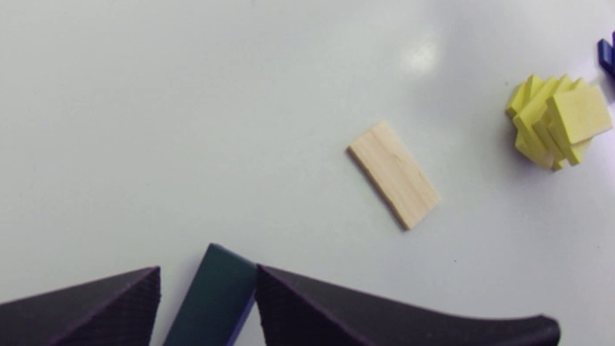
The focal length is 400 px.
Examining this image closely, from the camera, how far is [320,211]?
0.147 metres

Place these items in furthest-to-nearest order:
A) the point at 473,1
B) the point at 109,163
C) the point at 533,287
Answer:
the point at 473,1, the point at 533,287, the point at 109,163

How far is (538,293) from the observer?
0.516 feet

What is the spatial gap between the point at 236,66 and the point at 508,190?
131 mm

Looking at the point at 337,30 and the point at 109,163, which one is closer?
the point at 109,163

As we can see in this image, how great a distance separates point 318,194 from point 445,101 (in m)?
0.074

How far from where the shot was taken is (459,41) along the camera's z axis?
0.181 meters

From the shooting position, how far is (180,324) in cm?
12.6

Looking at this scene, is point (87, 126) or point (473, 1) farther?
point (473, 1)

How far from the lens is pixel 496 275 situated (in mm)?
155

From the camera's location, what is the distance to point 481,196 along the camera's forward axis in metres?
0.162

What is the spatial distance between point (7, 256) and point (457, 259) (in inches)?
7.05

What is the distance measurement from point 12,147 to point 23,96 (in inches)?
0.95

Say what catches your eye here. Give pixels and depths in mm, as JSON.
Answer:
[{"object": "dark green domino brick", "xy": [212, 311], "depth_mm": 126}]

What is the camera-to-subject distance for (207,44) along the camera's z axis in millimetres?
156

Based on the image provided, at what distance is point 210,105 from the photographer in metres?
0.150

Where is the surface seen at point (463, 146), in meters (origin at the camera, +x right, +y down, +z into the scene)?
(0.069, -0.011, 0.166)

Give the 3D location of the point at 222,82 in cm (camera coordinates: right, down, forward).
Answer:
(-3.3, -3.6, 15.3)
